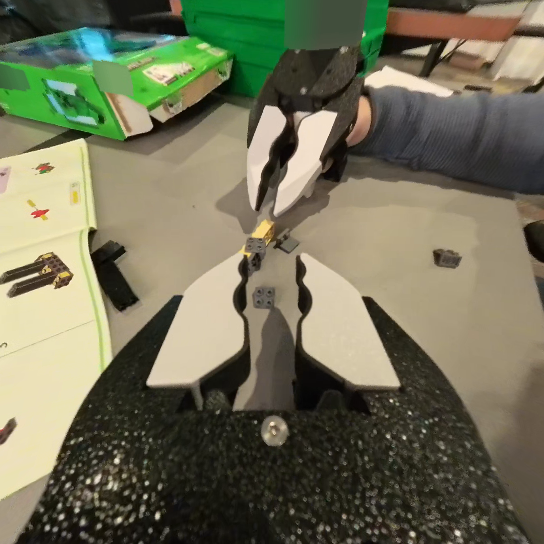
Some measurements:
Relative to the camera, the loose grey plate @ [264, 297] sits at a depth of 18.0 centimetres.
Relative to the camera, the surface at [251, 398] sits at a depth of 14.5 centimetres.
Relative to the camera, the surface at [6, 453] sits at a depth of 12.8 centimetres.
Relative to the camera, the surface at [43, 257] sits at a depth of 18.9 centimetres.
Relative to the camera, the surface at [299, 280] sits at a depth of 12.3 centimetres.
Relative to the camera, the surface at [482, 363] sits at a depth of 15.5 centimetres.
